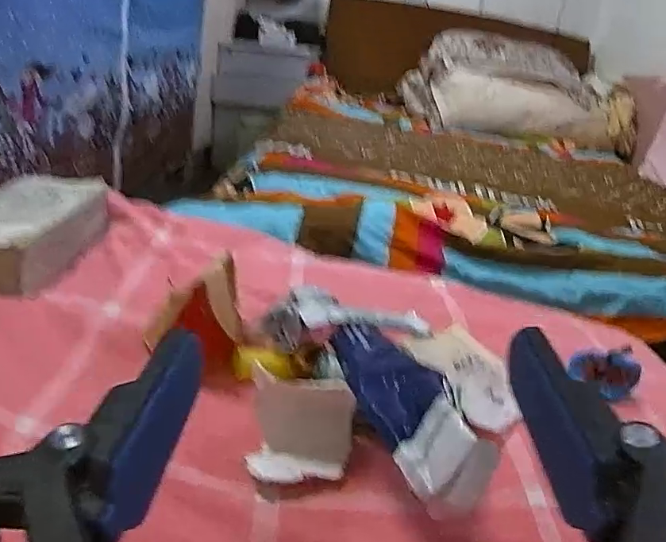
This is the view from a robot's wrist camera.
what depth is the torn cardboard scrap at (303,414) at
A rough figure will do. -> 18cm
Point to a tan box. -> (21,235)
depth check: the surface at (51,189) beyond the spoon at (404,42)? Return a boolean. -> I can't spot any spoon.
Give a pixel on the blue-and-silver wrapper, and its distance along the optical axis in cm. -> (414,414), 16cm
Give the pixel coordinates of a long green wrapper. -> The camera can't see the long green wrapper from here.
